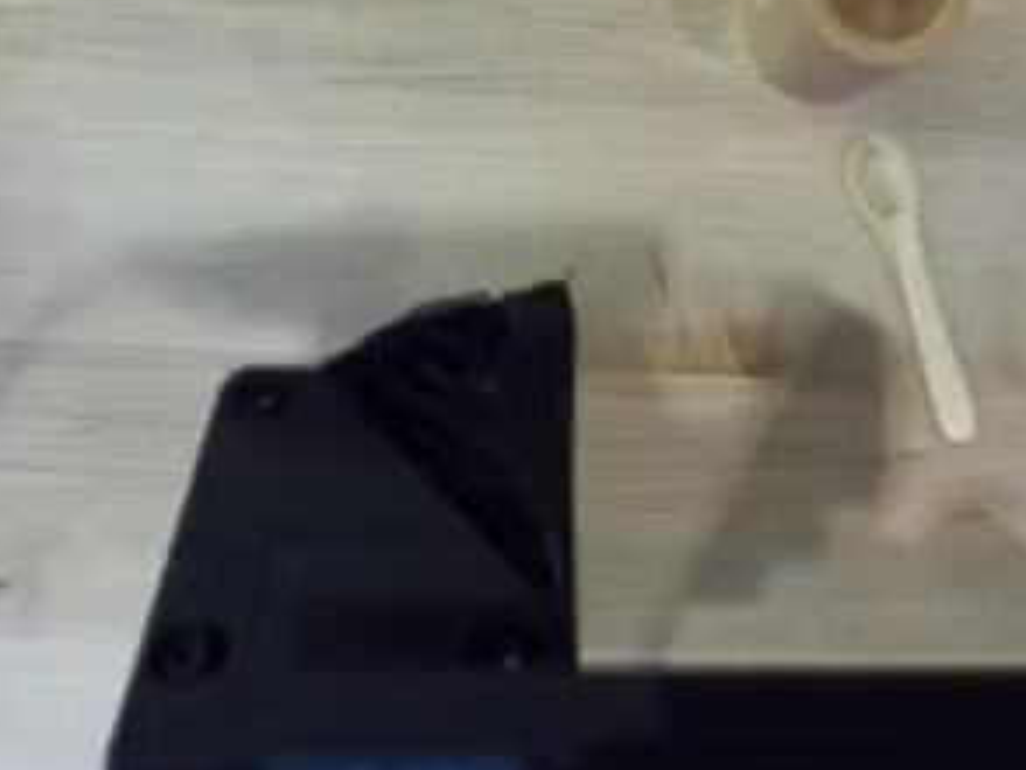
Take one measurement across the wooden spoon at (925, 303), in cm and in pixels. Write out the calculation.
Actual size ≈ 11.2 cm
Opposite edges: (864, 134), (974, 436)
Size in pixels = √((974 − 864)² + (436 − 134)²) = 321 px
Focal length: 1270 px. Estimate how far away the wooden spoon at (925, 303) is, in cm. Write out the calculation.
Distance = focal length × actual size ÷ size in pixels = 1270 × 11.2 ÷ 321 = 44.3 cm
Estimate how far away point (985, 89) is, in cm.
46.3
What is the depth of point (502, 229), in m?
0.431
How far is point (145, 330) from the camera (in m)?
0.409
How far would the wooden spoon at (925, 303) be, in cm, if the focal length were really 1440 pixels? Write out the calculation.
Distance = focal length × actual size ÷ size in pixels = 1440 × 11.2 ÷ 321 = 50.2 cm
